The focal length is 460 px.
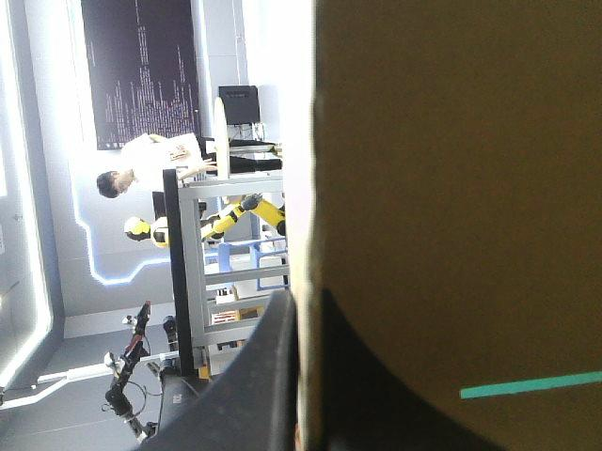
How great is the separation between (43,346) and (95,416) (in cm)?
131.2

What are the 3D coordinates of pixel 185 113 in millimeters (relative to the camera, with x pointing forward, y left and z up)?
(4576, 1093, 878)

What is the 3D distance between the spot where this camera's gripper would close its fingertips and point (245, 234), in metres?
4.339

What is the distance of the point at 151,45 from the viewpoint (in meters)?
4.396

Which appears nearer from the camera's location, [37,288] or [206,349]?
[206,349]

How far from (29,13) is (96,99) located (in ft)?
3.172

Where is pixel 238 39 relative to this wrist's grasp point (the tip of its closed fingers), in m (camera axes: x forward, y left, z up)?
(4.449, 0.575, 1.625)

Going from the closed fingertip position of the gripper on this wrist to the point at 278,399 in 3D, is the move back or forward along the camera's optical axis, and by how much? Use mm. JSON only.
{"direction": "back", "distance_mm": 49}

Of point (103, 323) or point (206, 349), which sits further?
point (103, 323)

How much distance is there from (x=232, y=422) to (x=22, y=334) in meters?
5.146

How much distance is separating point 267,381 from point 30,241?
513.6 centimetres

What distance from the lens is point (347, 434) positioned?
6.1cm

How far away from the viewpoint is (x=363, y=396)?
7.1 cm

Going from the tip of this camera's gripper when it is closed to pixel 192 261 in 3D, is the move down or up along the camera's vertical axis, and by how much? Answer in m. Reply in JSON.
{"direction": "down", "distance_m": 0.167}

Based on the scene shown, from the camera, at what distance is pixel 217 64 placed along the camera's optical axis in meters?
4.572

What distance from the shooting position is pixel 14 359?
4271 millimetres

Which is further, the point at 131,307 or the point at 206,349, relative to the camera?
the point at 131,307

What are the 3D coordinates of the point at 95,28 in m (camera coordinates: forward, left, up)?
(4.292, 1.841, 1.592)

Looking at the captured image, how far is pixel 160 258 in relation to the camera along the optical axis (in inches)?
197.41

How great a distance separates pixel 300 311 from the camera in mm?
103

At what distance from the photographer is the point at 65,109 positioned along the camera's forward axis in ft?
14.914

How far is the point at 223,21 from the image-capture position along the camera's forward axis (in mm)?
4505

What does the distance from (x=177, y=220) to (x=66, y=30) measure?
12.386 feet

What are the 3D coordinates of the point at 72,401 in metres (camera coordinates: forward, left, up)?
(3.887, 1.853, -1.653)

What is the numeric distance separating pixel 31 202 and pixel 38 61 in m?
1.334
